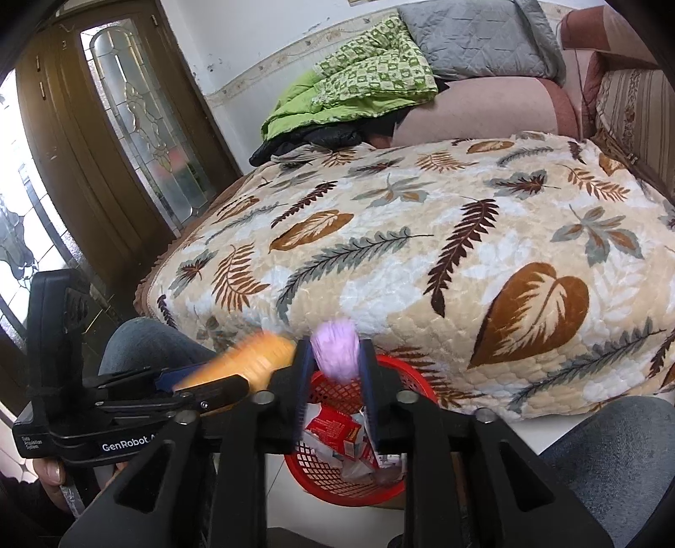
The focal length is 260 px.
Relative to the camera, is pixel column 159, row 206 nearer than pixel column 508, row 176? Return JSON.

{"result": false}

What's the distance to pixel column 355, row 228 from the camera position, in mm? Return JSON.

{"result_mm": 411}

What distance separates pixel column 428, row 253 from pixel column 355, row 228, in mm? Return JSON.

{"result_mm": 139}

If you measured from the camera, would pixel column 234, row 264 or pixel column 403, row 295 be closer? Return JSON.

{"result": "pixel column 403, row 295"}

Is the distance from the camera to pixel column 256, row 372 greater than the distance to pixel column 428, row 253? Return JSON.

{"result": false}

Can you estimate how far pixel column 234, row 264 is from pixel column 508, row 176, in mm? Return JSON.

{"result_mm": 569}

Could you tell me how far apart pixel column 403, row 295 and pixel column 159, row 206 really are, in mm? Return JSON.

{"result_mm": 1221}

